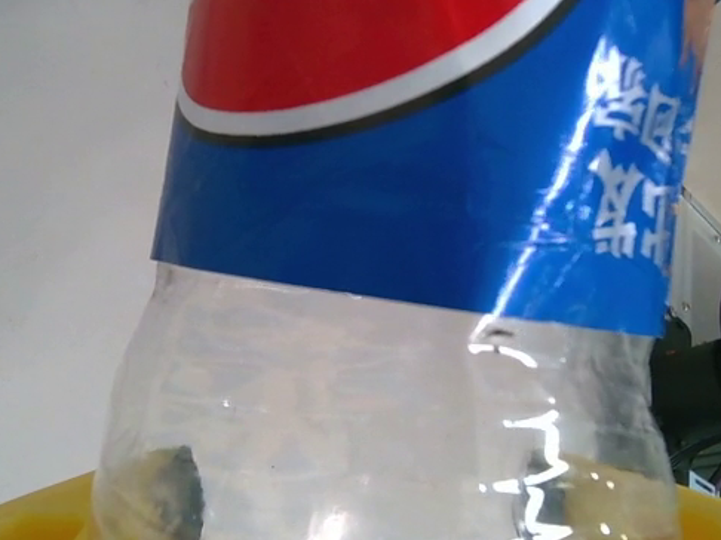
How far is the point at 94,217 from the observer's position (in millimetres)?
258

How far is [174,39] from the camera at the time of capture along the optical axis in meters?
0.325

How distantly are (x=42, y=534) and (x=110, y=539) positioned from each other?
0.014 m

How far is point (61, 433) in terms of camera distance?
21.8cm

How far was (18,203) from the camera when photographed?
242 millimetres

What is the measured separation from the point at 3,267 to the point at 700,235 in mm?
647

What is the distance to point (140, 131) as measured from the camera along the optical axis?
0.289 meters

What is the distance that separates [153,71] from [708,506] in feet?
1.028

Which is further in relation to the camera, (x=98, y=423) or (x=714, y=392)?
(x=714, y=392)

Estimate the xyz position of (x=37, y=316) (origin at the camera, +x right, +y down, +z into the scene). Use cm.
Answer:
(-12.9, 1.9, 23.0)

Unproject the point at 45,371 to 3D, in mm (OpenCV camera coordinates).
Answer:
(-122, 39, 223)

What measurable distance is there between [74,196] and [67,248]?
0.086ft

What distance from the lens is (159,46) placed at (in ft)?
1.038

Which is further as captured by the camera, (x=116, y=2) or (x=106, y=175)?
(x=116, y=2)

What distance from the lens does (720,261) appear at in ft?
2.065

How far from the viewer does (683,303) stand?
538mm

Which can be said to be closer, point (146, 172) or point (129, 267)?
point (129, 267)

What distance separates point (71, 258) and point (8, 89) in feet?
0.284

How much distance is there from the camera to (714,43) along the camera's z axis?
21.46 inches

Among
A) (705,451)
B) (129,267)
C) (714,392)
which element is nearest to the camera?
(129,267)

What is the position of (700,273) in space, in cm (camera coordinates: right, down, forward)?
(34.3, 0.4, 58.9)

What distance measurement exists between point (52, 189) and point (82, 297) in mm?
52

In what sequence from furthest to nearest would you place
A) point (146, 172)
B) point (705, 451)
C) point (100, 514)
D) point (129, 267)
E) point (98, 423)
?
point (705, 451), point (146, 172), point (129, 267), point (98, 423), point (100, 514)
